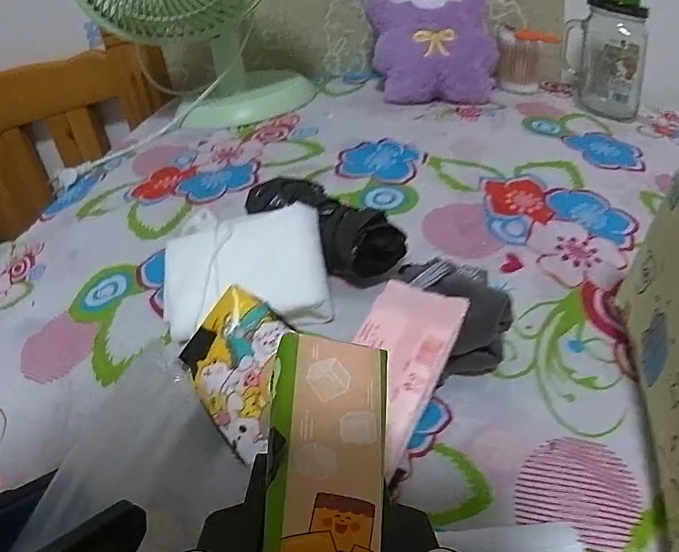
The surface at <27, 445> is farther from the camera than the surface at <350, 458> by 0.12 meters.
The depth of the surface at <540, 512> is 0.16 meters.
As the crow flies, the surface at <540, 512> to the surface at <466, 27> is 0.48 meters.
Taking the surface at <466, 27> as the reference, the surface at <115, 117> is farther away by 0.22 meters.
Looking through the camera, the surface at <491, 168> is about 0.38 meters away.
